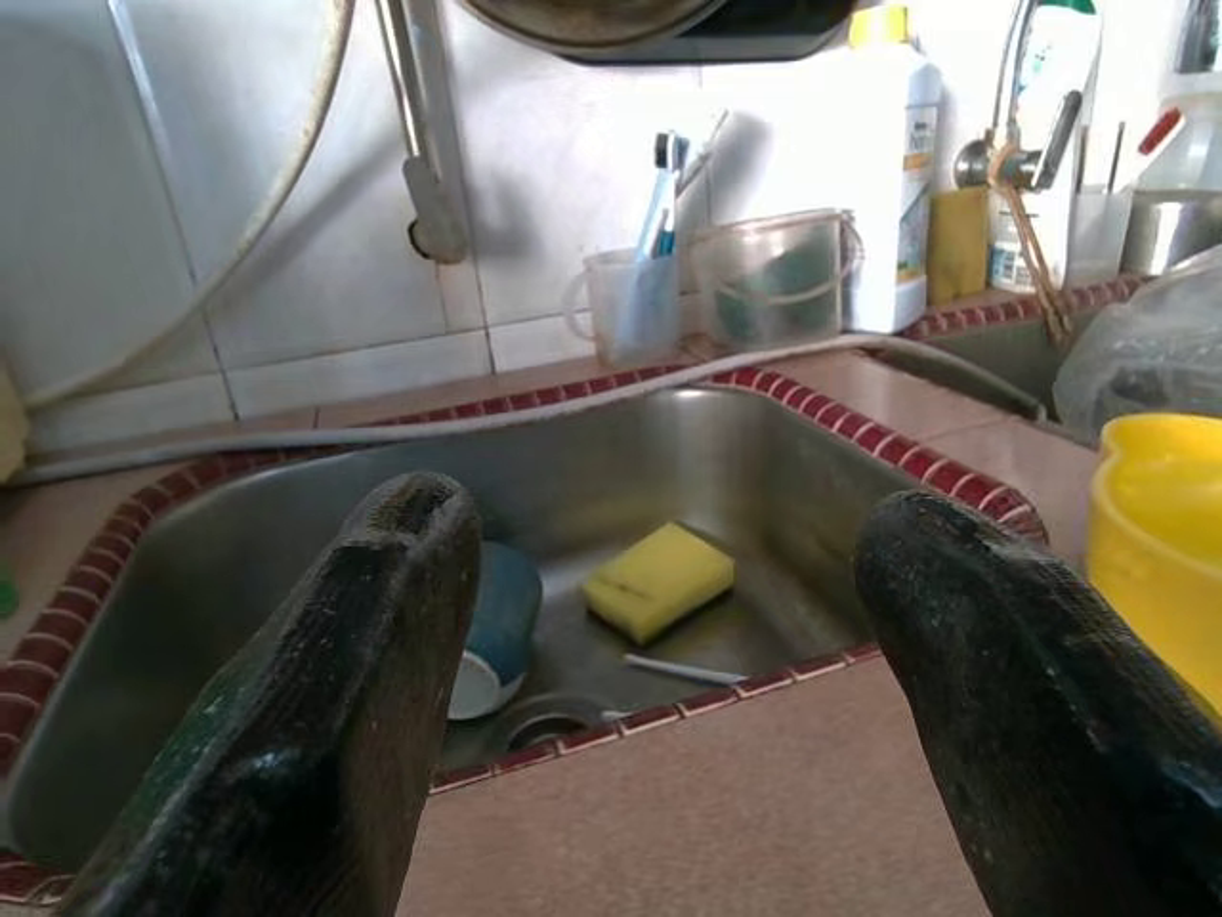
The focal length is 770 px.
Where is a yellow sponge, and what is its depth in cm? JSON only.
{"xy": [669, 574], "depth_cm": 53.6}
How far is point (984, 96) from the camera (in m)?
0.643
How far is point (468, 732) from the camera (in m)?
0.455
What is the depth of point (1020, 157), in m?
0.612
